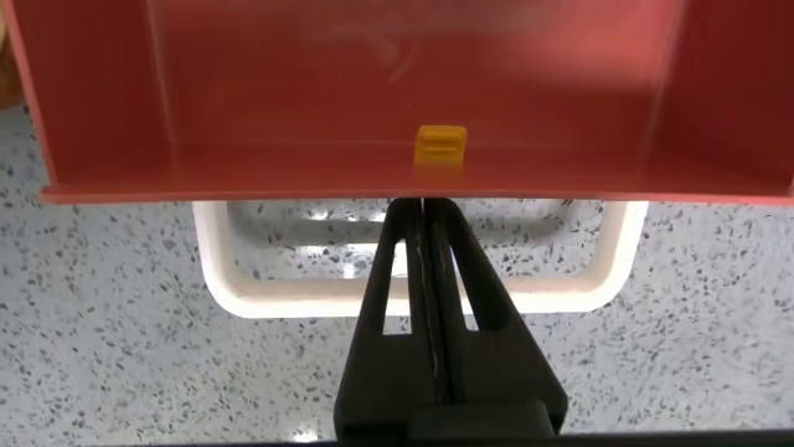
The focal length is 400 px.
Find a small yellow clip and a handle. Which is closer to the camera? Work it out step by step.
Small yellow clip: at (439, 138), depth ≈ 12.6 cm
Handle: at (282, 298), depth ≈ 16.9 cm
Depths: 12.6 < 16.9
Answer: small yellow clip
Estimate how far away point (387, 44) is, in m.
0.138
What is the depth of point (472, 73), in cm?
14.2
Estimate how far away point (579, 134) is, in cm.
15.1
